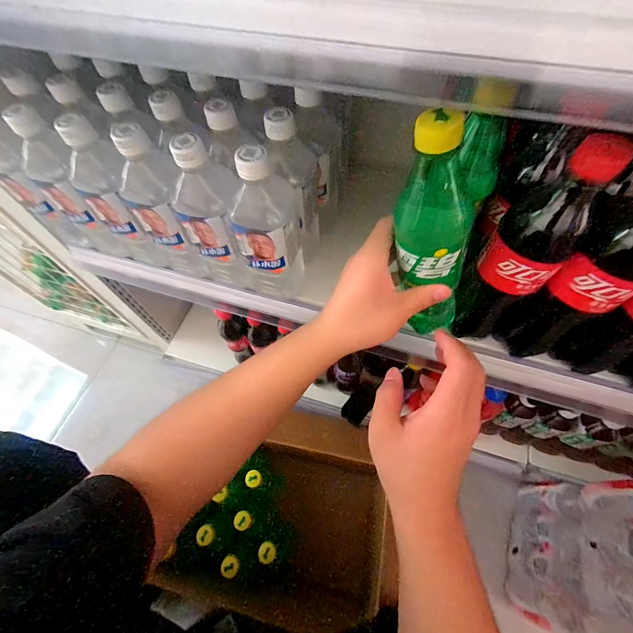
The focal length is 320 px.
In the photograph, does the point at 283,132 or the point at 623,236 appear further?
the point at 283,132

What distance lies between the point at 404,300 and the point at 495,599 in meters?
0.804

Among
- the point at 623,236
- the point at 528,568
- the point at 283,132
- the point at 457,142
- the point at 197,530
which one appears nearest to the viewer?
the point at 457,142

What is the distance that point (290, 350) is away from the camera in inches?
11.82

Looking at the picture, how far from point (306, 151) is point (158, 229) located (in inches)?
7.56

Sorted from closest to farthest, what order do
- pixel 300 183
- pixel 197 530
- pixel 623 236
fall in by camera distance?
pixel 623 236 < pixel 300 183 < pixel 197 530

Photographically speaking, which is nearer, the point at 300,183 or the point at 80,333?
the point at 300,183

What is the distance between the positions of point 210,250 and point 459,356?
290mm

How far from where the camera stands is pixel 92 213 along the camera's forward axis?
15.38 inches

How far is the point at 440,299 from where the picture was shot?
0.289 m

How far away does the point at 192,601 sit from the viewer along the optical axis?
0.482m

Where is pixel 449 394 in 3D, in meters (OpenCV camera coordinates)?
(0.105, 0.061, 0.248)

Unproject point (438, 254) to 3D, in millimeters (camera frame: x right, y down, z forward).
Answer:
(99, -51, 258)

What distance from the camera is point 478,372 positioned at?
0.869 feet

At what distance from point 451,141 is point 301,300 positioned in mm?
270

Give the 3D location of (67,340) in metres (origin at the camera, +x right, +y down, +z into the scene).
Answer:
(-0.848, 0.082, 1.073)

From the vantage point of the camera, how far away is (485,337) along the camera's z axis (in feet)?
1.300

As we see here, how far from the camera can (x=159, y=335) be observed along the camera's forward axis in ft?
2.744

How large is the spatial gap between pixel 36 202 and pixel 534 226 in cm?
55.1

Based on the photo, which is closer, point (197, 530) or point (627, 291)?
point (627, 291)

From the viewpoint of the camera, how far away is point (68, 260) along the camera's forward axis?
0.565 metres

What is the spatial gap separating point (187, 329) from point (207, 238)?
1.954ft

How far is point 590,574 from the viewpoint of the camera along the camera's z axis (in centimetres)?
49.2
